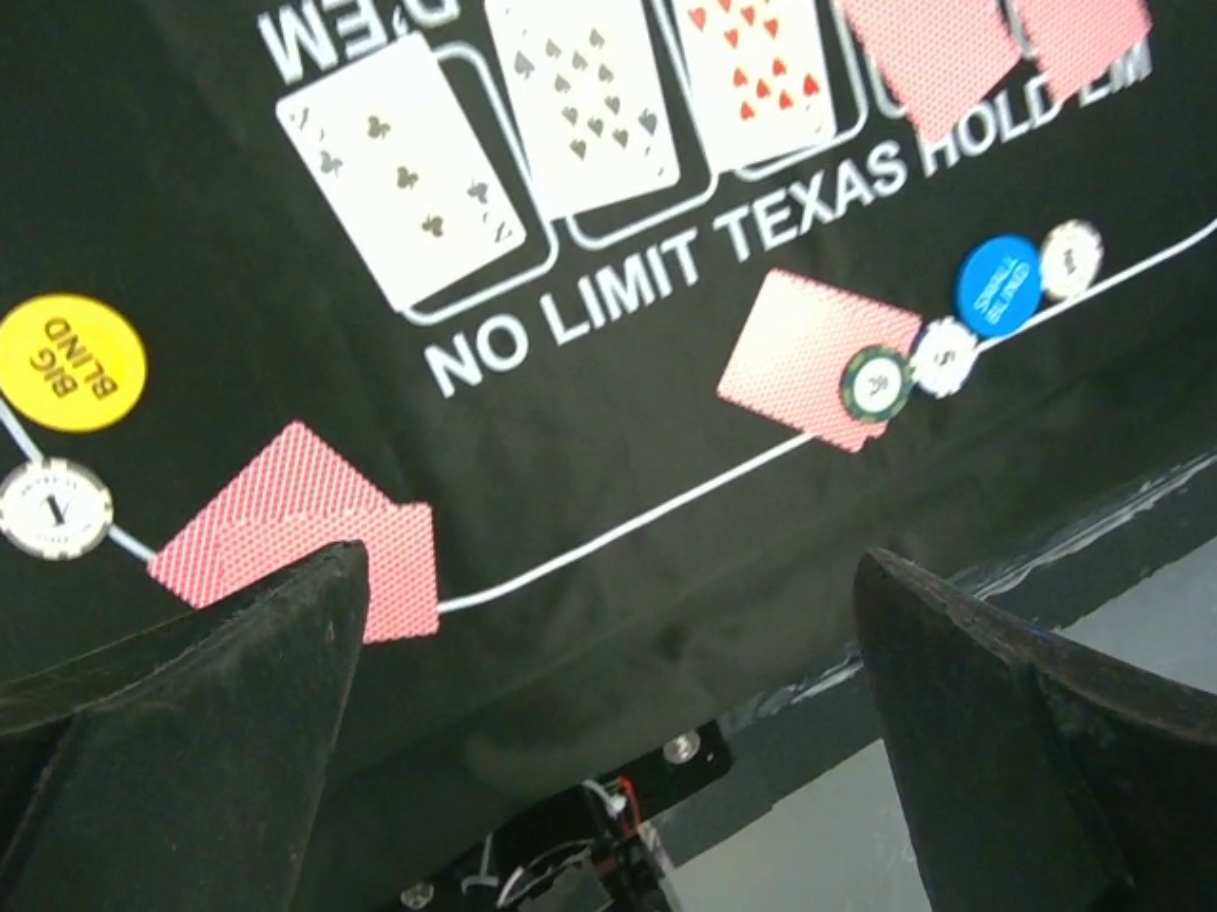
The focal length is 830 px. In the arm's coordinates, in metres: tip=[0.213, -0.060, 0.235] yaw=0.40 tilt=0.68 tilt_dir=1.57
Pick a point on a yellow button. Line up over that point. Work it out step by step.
Yellow button: at (65, 363)
Going straight down, the gripper lands at: (459, 380)
Gap right in the image ≈ -0.147 m
Gap up in the image ≈ 0.012 m
Image right, in the arm's axes = (cos(yaw), sin(yaw)) = (cos(0.40), sin(0.40)) = (0.921, 0.389)
Image up, in the arm's axes = (-sin(yaw), cos(yaw)) = (-0.389, 0.921)
Move = gap right × image right + gap up × image up = -0.147 × (0.921, 0.389) + 0.012 × (-0.389, 0.921) = (-0.140, -0.046) m
Target = tip + move = (0.213, -0.060) + (-0.140, -0.046) = (0.073, -0.106) m
Distance to move = √((-0.140)² + (-0.046)²) = 0.147 m
Lined up before moving (within 0.02 m)? 0.147 ≥ 0.02, so no
